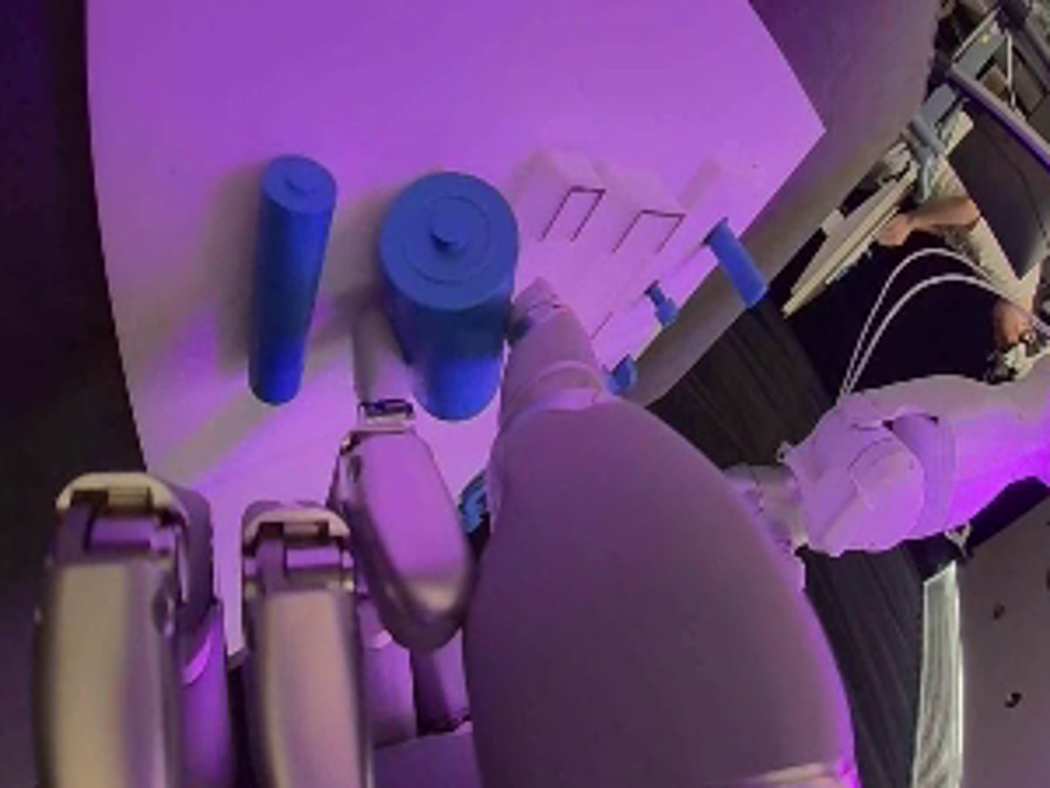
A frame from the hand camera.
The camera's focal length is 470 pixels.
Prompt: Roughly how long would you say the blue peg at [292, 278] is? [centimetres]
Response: It's 5.1 centimetres long.

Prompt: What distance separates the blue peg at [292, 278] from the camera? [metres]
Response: It's 0.087 metres away.

